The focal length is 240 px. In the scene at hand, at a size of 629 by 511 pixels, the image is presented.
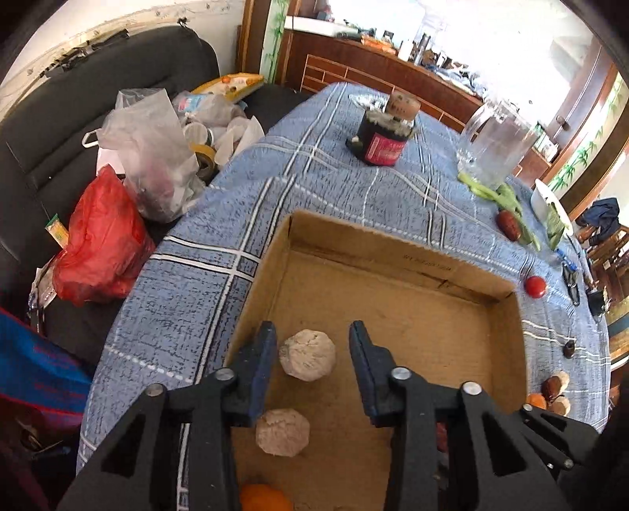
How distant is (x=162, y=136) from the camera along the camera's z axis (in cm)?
38.9

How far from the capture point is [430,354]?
0.147 m

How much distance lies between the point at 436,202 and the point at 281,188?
6.65 inches

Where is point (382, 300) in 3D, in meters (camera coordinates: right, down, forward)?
(0.048, 0.025, 0.161)

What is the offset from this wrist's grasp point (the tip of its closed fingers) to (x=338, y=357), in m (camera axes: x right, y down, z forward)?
(0.015, 0.020, 0.006)

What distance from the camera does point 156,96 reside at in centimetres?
36.7

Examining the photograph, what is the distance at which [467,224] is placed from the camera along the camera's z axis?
219 mm

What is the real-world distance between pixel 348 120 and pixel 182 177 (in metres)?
0.397

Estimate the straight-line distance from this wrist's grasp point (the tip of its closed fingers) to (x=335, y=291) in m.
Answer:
0.035

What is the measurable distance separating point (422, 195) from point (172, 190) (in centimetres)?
49.3

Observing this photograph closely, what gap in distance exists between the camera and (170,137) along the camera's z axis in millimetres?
411

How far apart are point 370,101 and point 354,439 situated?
0.455 meters

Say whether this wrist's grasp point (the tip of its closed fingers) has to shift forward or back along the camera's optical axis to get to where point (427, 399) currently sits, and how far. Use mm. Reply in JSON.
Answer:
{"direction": "back", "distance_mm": 70}

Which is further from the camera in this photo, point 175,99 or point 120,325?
point 175,99

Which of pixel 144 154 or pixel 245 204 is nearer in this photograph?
pixel 245 204

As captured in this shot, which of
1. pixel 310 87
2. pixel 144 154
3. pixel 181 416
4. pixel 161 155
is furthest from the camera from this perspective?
pixel 310 87

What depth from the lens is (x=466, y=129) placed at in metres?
0.240

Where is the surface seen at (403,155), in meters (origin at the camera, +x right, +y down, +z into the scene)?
(0.117, -0.143, 0.277)

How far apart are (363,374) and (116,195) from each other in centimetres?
51.5

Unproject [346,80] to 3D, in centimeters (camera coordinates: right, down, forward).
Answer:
(12.5, -69.4, 71.2)

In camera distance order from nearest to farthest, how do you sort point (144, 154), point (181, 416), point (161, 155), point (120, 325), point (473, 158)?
1. point (181, 416)
2. point (120, 325)
3. point (473, 158)
4. point (144, 154)
5. point (161, 155)

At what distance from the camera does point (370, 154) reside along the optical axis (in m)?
0.236

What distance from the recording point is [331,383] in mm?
127

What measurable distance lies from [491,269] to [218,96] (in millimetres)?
805

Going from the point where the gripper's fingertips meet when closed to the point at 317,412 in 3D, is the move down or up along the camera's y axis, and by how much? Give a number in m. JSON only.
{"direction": "down", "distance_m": 0.047}

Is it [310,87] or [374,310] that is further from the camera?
[310,87]

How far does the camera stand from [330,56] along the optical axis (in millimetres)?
664
